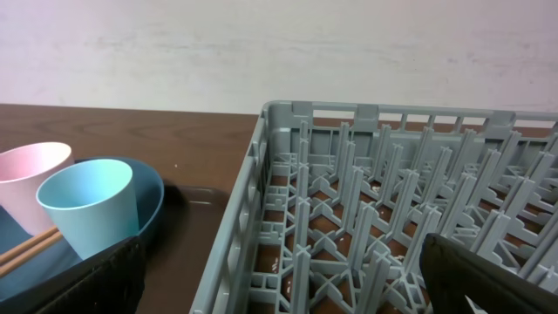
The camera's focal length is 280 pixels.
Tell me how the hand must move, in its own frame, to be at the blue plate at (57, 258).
Left: 0.222 metres / down: 0.141 metres / forward: 0.141 metres.
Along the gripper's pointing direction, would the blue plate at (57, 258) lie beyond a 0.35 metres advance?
No.
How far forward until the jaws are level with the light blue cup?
0.168 metres.
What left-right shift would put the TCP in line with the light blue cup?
Left: 0.194 metres.
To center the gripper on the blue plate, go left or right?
Left.
